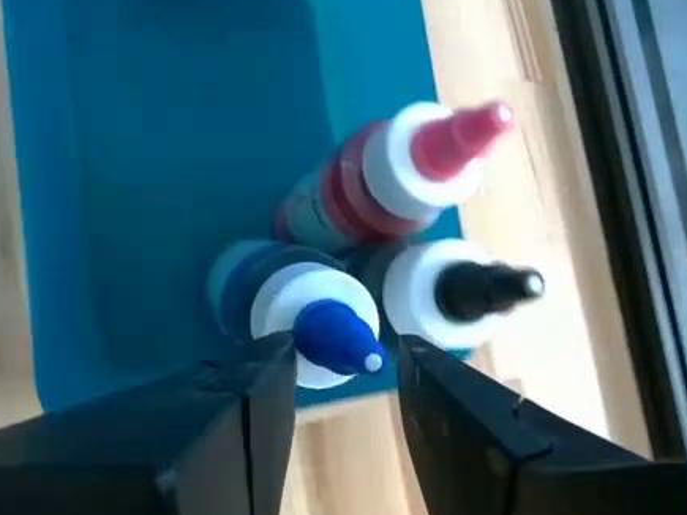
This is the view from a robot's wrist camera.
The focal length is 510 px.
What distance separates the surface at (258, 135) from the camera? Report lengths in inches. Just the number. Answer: 8.4
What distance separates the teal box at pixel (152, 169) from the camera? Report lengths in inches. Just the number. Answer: 7.7
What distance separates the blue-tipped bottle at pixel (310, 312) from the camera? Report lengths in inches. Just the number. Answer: 4.1
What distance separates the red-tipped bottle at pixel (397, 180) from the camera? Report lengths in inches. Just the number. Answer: 5.0
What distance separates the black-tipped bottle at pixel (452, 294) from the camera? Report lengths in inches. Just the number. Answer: 4.7
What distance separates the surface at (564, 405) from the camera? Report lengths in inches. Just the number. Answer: 10.0
